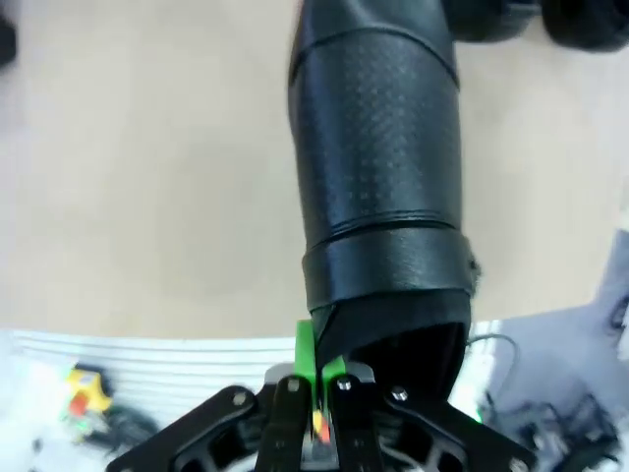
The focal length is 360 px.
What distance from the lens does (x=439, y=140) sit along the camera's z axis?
0.117 m

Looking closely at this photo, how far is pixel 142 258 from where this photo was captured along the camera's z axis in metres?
0.337

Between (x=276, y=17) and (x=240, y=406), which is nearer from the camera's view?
(x=240, y=406)

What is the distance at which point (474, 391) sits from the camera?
58.5cm

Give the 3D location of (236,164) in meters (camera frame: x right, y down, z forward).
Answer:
(-0.067, -0.066, 0.298)

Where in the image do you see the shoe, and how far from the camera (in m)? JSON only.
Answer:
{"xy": [378, 177], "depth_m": 0.116}

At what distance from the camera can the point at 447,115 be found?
0.120 m

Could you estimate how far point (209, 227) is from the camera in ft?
1.058

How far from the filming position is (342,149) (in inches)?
4.79

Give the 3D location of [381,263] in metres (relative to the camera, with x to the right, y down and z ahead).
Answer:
(0.021, 0.007, 0.107)

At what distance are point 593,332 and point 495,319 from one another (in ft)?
5.977

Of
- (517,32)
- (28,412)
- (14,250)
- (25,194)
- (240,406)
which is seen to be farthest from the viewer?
(28,412)

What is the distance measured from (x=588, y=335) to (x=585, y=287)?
1724 mm

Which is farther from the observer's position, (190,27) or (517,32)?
(190,27)

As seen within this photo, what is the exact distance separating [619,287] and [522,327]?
2.216ft

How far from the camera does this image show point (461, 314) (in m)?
0.109

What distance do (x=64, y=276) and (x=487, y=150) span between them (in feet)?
1.554

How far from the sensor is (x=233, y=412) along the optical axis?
9.2 centimetres
